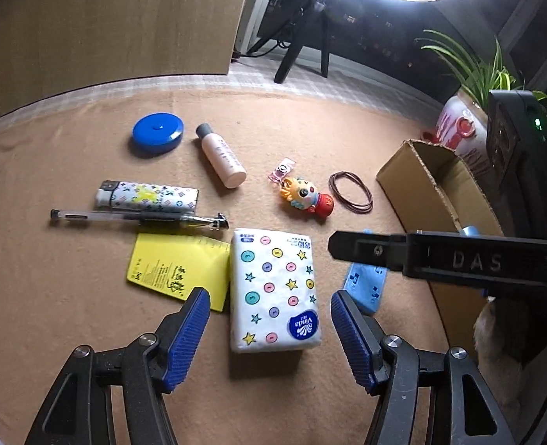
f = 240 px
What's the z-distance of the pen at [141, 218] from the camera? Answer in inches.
6.0
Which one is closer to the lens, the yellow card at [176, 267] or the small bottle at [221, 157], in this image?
yellow card
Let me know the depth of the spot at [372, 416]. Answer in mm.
132
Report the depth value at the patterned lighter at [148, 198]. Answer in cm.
15.8
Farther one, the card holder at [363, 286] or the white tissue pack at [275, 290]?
card holder
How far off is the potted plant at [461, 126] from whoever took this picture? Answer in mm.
287
